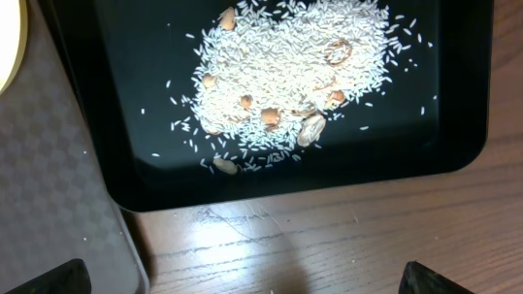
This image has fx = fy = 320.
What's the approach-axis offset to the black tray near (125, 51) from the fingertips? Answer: about 0.188 metres
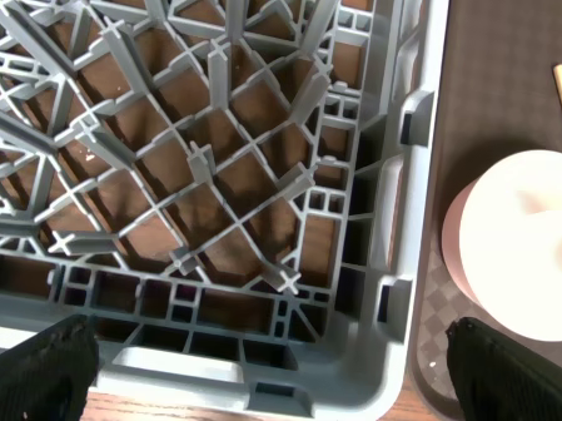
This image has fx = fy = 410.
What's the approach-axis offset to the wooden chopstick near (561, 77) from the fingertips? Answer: about 0.255 metres
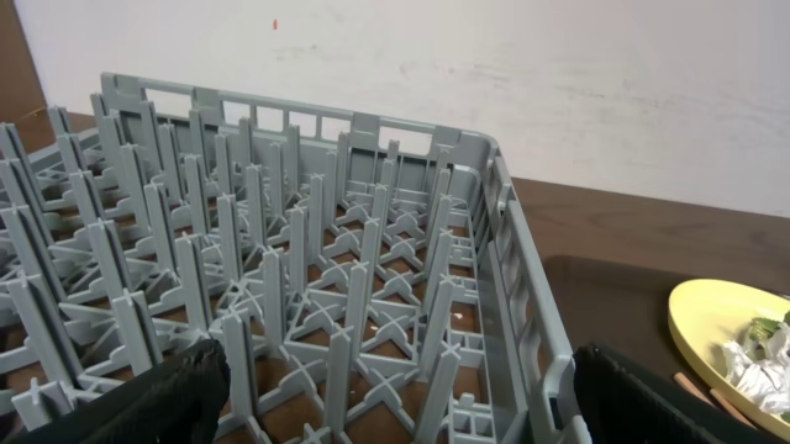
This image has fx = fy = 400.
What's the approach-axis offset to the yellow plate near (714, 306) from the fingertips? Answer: about 0.244 metres
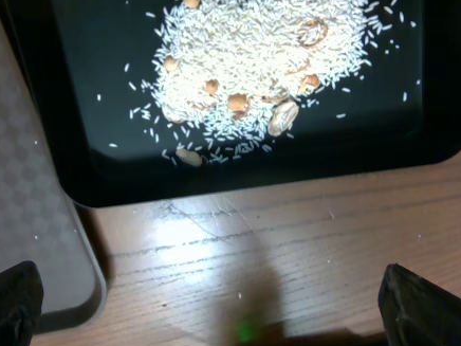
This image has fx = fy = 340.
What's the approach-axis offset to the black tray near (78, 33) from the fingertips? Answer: about 0.188 metres
